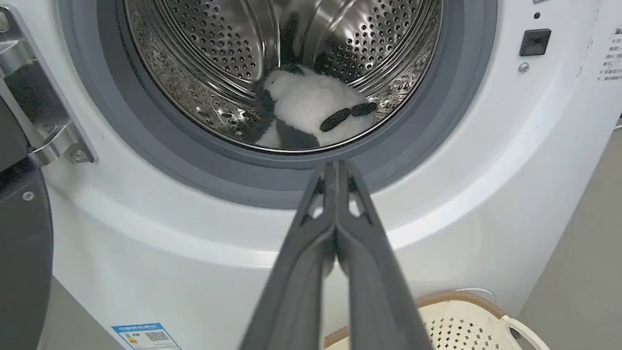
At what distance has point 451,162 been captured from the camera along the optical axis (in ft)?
1.147

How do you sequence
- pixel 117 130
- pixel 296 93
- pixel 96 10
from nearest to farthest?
pixel 96 10 < pixel 117 130 < pixel 296 93

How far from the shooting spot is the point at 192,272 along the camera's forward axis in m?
0.427

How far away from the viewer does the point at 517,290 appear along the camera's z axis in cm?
48.1

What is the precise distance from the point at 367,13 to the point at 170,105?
1.388ft

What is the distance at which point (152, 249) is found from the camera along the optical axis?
0.398m

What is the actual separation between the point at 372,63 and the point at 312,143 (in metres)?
0.294

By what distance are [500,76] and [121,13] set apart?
0.336 meters

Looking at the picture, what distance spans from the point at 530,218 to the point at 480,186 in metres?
0.080

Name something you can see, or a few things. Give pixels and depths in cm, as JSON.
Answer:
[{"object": "steel drum", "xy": [212, 12], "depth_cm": 60.5}]

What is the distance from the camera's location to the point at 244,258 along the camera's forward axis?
16.70 inches

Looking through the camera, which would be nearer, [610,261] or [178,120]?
[178,120]

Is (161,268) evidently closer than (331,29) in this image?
Yes

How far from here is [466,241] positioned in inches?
15.76

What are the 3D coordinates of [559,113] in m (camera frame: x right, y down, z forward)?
(0.223, -0.055, 0.289)

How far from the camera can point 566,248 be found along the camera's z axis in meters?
0.646

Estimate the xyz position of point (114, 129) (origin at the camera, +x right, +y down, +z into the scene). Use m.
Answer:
(-0.175, -0.040, 0.319)

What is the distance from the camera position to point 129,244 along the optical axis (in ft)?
1.285
